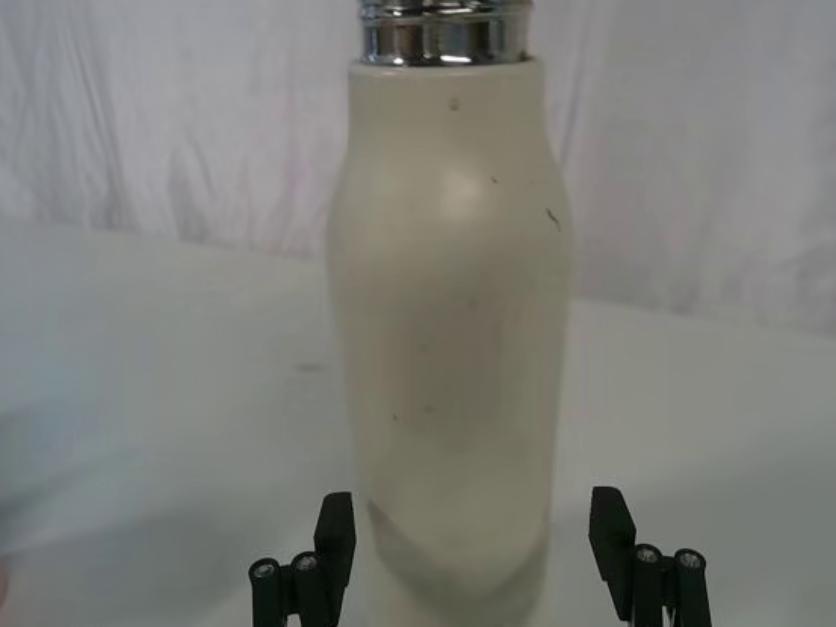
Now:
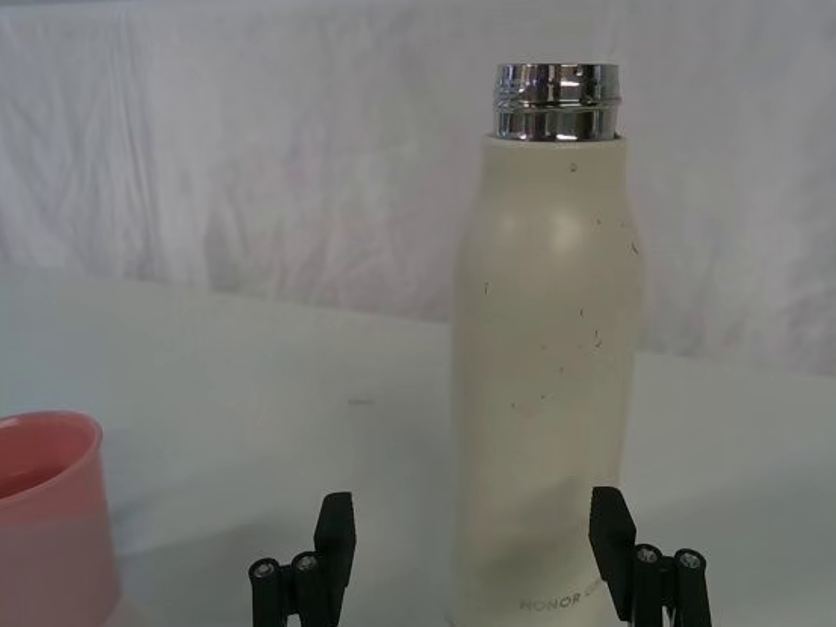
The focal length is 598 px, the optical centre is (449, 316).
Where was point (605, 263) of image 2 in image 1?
[512, 234]
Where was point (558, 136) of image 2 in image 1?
[444, 58]
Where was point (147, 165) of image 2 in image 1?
[102, 102]
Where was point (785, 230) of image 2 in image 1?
[796, 172]
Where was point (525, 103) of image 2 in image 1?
[395, 10]
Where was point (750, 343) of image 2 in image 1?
[751, 299]
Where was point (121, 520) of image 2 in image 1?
[25, 506]
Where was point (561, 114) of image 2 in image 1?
[446, 24]
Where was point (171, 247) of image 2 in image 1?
[135, 191]
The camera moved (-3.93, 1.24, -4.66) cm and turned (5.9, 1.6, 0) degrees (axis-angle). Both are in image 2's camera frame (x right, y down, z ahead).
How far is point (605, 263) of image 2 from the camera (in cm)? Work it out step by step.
Match in image 1: (512, 234)
Lens distortion: small
With the camera's turn undone = (512, 234) rotated by (-5.9, -1.6, 0) degrees = (495, 296)
Shift in x = 495 − 605 = -110 px
Pixels from centre = 495 − 449 = 46 px
Depth = (focal length × move right − pixels from centre × move ahead) ÷ shift = (598 × (-3.93) − 46 × (-4.66)) ÷ (-110) = (-2350.14 − (-214.36)) ÷ (-110) = -2135.78 ÷ (-110) = 19.4 cm
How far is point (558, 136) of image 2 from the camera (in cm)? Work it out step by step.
Match in image 1: (444, 58)
Lens distortion: small
With the camera's turn undone = (444, 58) rotated by (-5.9, -1.6, 0) degrees = (428, 128)
Shift in x = 428 − 558 = -130 px
Pixels from centre = 428 − 449 = -21 px
Depth = (focal length × move right − pixels from centre × move ahead) ÷ shift = (598 × (-3.93) − (-21) × (-4.66)) ÷ (-130) = (-2350.14 − 97.86) ÷ (-130) = -2448 ÷ (-130) = 18.8 cm
